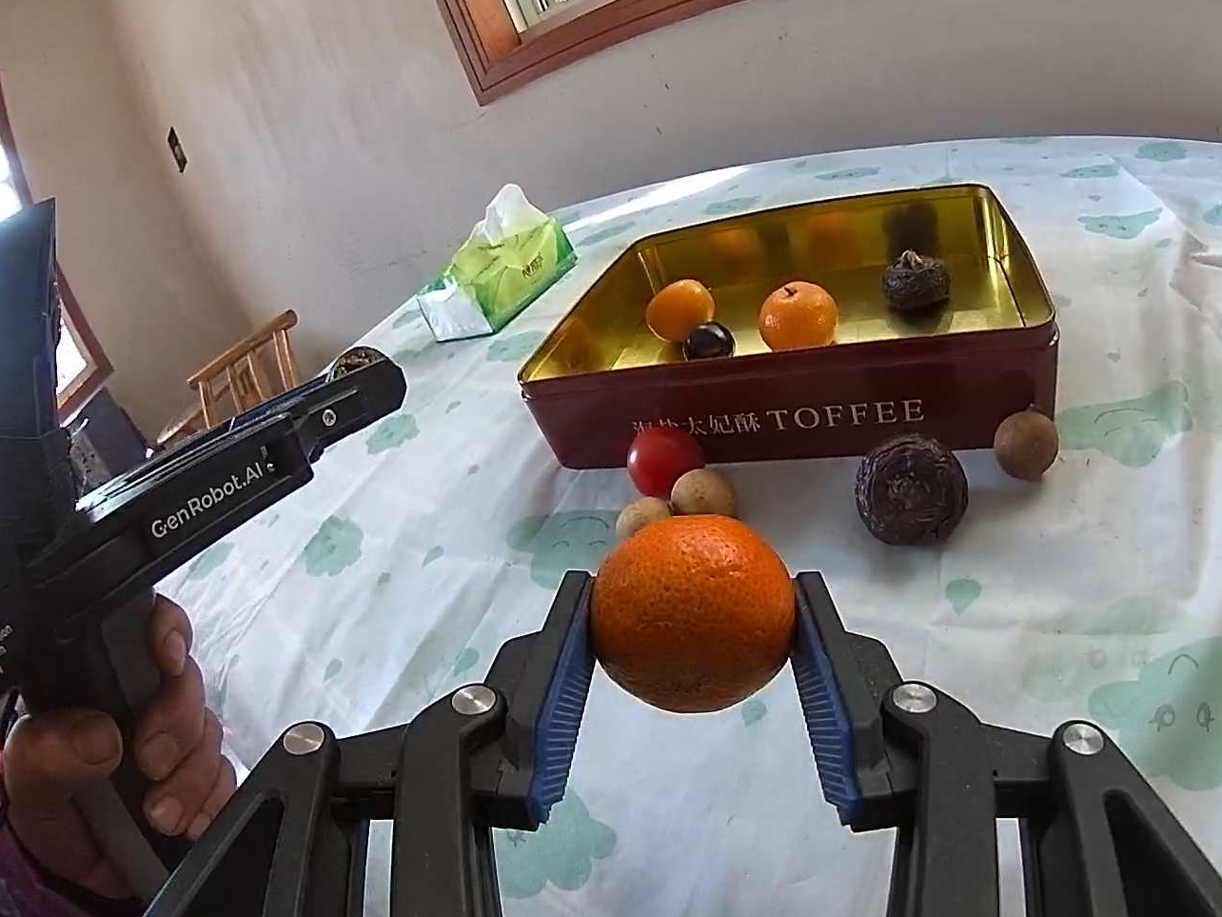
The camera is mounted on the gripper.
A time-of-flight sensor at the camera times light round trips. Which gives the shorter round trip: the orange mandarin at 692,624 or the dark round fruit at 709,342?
The orange mandarin.
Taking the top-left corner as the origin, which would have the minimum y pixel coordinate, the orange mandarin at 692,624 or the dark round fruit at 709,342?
The dark round fruit.
